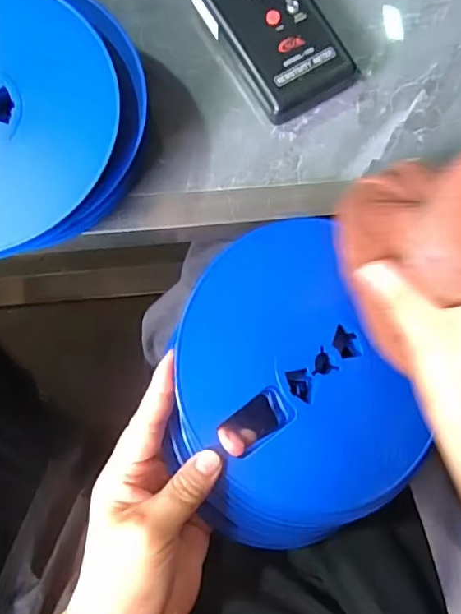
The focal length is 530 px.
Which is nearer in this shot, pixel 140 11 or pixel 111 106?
pixel 111 106

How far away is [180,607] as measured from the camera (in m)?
0.29

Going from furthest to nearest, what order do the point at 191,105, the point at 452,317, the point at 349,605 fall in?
the point at 191,105 → the point at 349,605 → the point at 452,317

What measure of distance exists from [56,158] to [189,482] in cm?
20.0

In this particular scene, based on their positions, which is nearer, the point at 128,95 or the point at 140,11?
the point at 128,95

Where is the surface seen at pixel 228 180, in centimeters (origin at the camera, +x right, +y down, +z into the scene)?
(-0.1, -8.9, 37.3)

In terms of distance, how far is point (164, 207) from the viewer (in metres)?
0.37

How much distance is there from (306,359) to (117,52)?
8.62 inches

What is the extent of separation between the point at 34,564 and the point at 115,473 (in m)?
0.13

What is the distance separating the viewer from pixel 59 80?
1.044 ft

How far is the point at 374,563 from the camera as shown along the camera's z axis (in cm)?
34.4

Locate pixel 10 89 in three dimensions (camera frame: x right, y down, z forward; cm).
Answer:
(-12.9, -12.8, 32.0)

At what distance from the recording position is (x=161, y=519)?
274mm

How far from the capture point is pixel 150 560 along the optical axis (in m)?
0.27

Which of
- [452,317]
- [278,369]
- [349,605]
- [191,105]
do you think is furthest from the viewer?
[191,105]

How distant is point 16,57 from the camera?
0.32 meters

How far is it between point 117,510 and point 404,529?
0.22 metres

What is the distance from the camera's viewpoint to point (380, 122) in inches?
15.05

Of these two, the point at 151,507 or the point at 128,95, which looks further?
the point at 128,95

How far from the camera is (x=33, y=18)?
0.32 m

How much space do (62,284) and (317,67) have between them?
2.544 feet

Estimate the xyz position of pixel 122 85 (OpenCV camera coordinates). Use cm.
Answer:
(-6.5, -13.3, 32.5)

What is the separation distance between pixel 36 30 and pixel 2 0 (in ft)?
0.09
